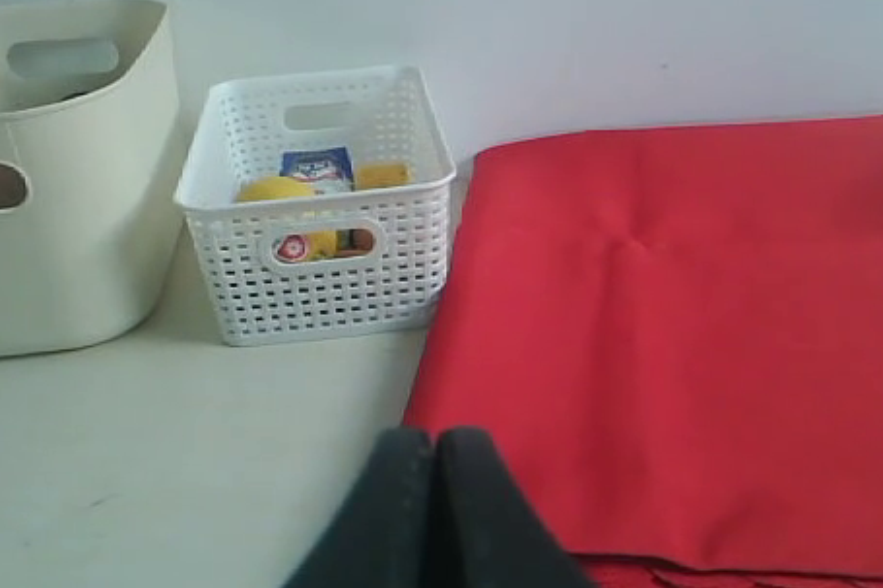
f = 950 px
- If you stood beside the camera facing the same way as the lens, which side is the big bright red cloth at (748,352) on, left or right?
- Right
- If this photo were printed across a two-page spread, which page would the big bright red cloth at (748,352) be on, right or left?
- Right
